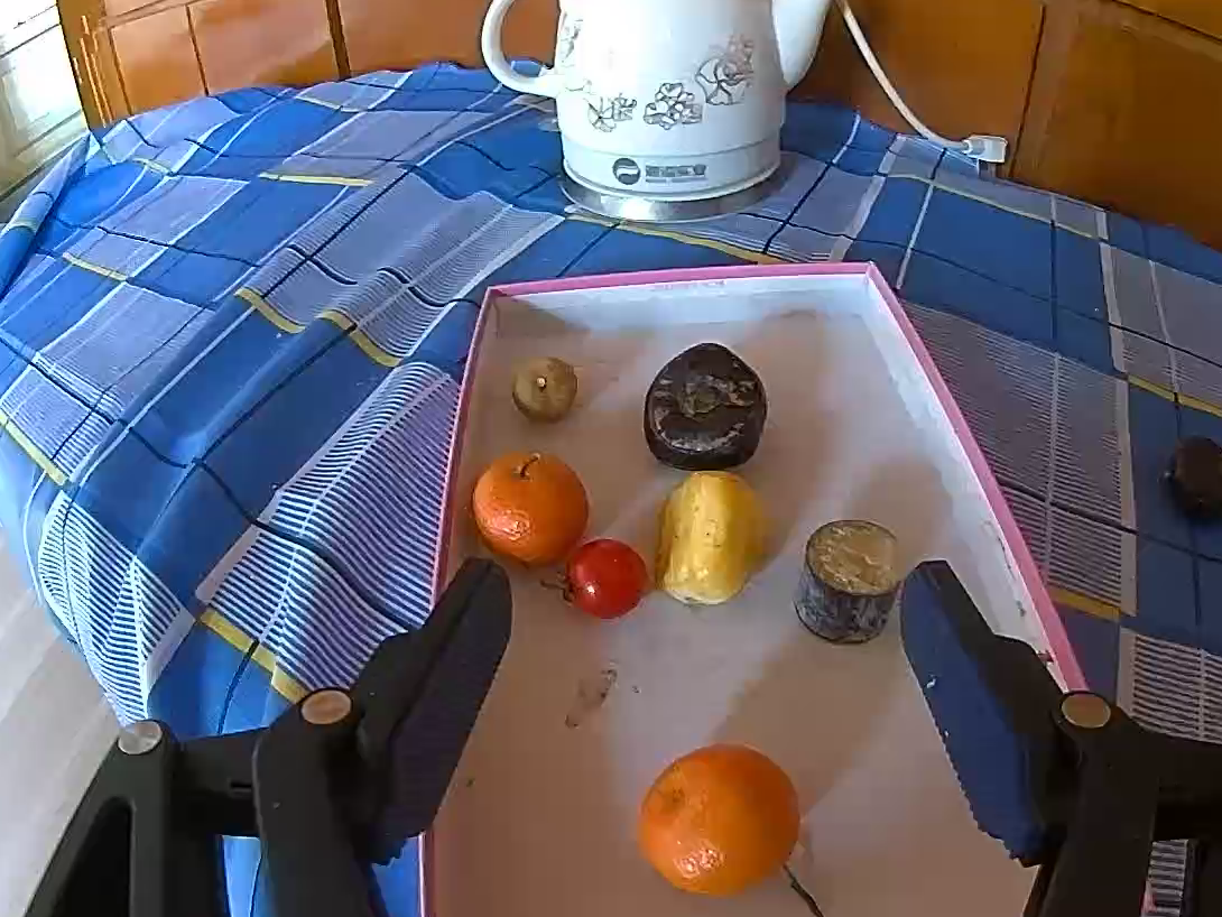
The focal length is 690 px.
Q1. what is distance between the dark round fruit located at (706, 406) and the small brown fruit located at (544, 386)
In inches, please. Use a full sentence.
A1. Taking depth into account, the dark round fruit located at (706, 406) and the small brown fruit located at (544, 386) are 2.6 in apart.

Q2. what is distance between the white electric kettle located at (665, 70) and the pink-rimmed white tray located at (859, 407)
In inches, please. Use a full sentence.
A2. Taking depth into account, the white electric kettle and the pink-rimmed white tray are 8.5 in apart.

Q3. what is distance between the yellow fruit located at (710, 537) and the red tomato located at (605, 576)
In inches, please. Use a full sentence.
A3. Taking depth into account, the yellow fruit located at (710, 537) and the red tomato are 1.4 in apart.

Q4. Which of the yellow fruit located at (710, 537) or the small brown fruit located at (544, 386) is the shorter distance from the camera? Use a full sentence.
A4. The yellow fruit located at (710, 537) and the small brown fruit located at (544, 386) differ in depth, and the closer of them is the yellow fruit.

